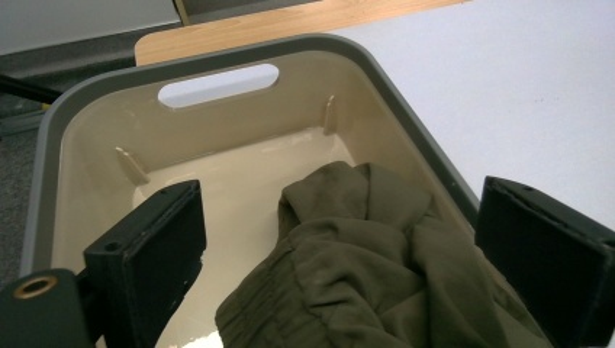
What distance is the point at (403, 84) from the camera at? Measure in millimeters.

322 mm.

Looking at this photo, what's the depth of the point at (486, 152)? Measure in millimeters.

277 mm.

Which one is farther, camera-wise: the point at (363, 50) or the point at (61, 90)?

The point at (61, 90).

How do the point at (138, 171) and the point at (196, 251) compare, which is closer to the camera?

The point at (196, 251).

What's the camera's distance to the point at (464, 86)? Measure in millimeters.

322 mm.

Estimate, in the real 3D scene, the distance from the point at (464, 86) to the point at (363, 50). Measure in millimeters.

170 mm.

